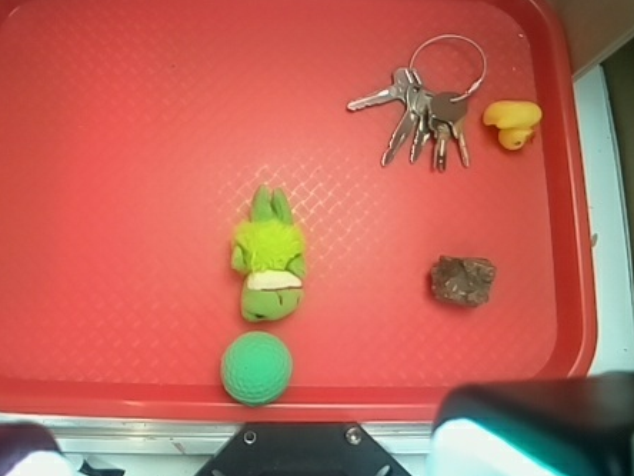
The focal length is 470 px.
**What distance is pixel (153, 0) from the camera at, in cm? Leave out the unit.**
31.2

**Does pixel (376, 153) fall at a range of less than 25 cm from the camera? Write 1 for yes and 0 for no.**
0

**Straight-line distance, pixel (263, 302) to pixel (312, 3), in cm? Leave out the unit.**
20.9

